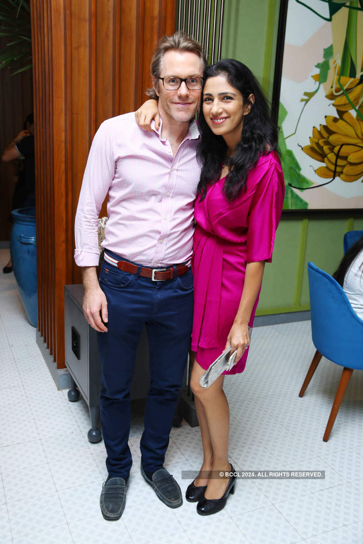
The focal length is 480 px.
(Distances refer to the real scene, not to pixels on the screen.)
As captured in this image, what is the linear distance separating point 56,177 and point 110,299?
3.48 feet

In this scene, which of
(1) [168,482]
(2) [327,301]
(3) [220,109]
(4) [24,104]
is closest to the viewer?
(3) [220,109]

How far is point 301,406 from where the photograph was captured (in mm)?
2766

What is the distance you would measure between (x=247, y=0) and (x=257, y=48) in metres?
0.31

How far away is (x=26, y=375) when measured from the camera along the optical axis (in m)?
2.93

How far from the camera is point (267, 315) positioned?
3.99 meters

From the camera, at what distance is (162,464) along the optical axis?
210cm

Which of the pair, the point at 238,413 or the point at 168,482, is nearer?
the point at 168,482

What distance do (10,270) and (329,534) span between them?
402 cm

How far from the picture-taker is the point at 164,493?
6.45 feet

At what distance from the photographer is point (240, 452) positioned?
2.32m

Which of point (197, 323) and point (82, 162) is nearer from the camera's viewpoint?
point (197, 323)

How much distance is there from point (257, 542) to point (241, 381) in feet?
4.11

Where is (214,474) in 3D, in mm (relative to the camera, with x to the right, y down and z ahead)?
(137, 843, 1999)

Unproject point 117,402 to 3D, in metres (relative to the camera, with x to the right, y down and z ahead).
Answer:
(-0.25, 0.51, 1.89)

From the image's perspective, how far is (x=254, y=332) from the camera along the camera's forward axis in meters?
3.79

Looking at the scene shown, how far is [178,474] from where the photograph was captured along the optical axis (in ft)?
7.00

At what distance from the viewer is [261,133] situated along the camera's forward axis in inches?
64.7

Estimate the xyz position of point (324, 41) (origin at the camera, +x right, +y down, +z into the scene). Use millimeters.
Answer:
(1057, -1706, 3561)

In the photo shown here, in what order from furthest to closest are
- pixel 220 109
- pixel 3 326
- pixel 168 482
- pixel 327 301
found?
pixel 3 326, pixel 327 301, pixel 168 482, pixel 220 109

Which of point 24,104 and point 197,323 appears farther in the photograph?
point 24,104

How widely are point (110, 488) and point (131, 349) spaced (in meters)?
0.59

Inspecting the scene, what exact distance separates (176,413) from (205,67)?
5.46ft
